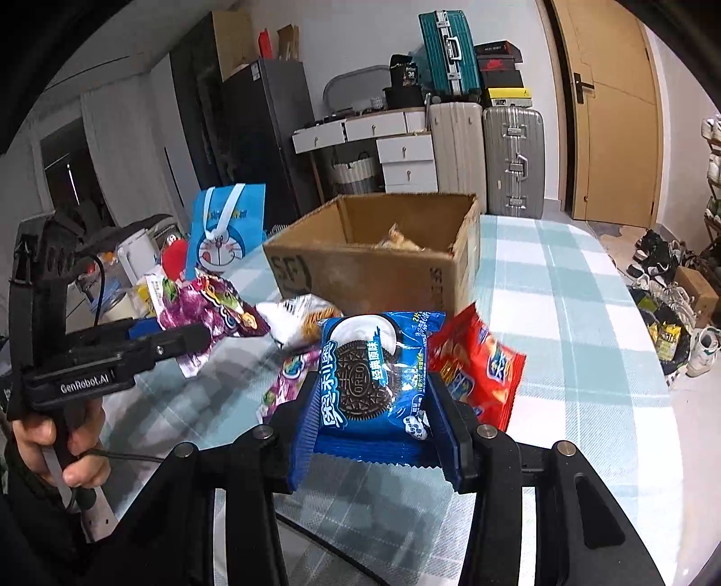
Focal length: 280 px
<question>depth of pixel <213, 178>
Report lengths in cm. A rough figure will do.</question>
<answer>197 cm</answer>
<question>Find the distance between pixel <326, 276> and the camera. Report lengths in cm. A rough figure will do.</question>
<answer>25 cm</answer>
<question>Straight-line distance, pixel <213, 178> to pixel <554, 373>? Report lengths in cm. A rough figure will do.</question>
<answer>268 cm</answer>
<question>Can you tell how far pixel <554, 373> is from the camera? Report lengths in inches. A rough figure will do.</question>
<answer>8 in</answer>
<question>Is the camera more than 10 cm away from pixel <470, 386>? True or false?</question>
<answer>True</answer>
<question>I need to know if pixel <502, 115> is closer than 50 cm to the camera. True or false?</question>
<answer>False</answer>
